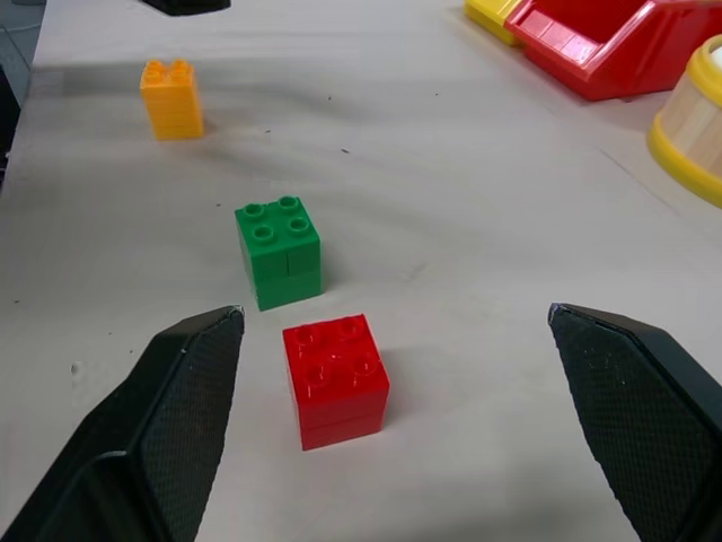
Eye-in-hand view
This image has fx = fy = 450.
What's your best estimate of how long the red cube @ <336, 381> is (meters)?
It's about 0.045m long.
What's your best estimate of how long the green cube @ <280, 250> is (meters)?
It's about 0.046m long.
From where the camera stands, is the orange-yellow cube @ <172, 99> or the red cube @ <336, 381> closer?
That's the red cube.
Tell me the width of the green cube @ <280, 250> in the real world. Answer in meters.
Just about 0.032m.
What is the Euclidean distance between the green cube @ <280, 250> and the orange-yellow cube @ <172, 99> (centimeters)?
Around 15.5cm.
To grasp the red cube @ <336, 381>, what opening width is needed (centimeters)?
Just about 3.1cm.
